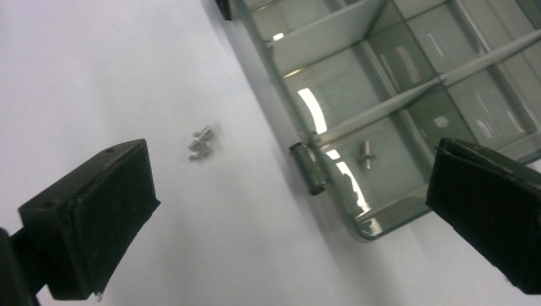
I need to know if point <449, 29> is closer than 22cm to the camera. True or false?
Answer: true
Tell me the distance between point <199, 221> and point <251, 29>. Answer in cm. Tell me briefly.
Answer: The distance from point <199, 221> to point <251, 29> is 10.7cm.
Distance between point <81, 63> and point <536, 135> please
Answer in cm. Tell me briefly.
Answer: The segment joining point <81, 63> and point <536, 135> has a length of 27.8cm.
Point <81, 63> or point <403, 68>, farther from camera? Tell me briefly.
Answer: When point <81, 63> and point <403, 68> are compared by camera distance, the farther is point <81, 63>.
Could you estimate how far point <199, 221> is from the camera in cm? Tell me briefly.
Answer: The camera is separated from point <199, 221> by 16.0cm.
